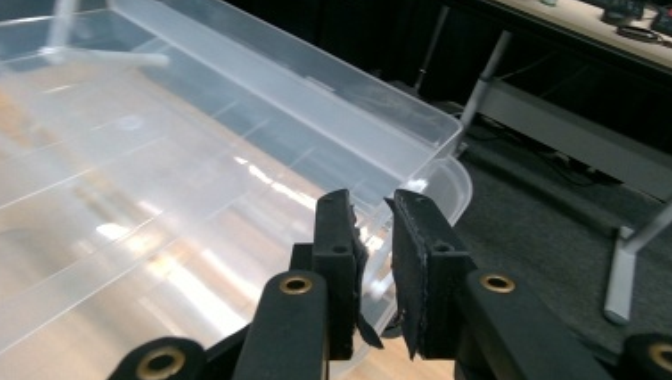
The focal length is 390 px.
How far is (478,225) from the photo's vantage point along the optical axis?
4.709 feet

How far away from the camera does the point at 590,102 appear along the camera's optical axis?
5.110 feet

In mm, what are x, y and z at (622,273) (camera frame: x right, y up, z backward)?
(1011, -295, -1342)

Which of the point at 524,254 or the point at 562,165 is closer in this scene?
the point at 524,254

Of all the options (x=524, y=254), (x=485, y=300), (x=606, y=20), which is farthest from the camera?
(x=524, y=254)

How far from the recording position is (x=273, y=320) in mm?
60

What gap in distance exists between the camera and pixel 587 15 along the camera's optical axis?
0.953 m

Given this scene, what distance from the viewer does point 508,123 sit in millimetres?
1500

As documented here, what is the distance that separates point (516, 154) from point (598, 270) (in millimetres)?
652

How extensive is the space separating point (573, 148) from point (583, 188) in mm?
426

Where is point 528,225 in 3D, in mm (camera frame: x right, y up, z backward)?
(744, -138, -1485)

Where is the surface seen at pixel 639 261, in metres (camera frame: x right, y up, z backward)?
(1.158, -0.273, -1.455)

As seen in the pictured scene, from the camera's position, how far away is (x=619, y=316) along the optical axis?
121.3 cm

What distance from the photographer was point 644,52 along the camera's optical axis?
0.802m

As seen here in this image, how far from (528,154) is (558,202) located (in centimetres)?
32.1

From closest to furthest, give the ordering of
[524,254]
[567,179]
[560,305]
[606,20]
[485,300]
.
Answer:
[485,300]
[606,20]
[560,305]
[524,254]
[567,179]

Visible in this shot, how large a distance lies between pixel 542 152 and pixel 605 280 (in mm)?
708

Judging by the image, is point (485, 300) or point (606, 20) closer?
point (485, 300)

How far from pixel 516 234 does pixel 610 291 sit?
1.124 ft

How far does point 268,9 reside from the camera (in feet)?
4.825

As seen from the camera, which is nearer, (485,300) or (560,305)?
(485,300)

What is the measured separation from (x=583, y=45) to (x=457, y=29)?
1103 mm

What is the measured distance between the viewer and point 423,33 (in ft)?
6.225
